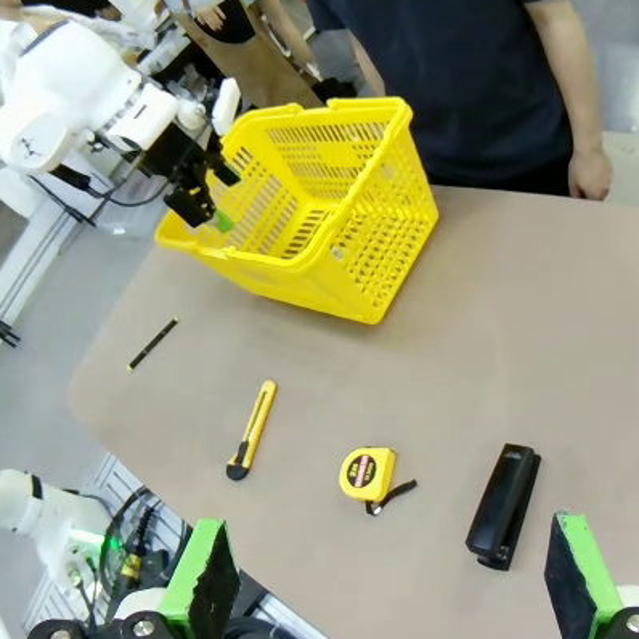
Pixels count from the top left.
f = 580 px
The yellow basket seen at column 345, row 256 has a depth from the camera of 65.3 centimetres.
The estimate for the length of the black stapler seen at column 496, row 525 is 11.7 centimetres.
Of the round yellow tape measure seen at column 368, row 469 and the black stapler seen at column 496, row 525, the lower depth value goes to the black stapler.
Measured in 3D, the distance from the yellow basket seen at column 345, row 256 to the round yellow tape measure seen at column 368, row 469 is 24.0 centimetres.
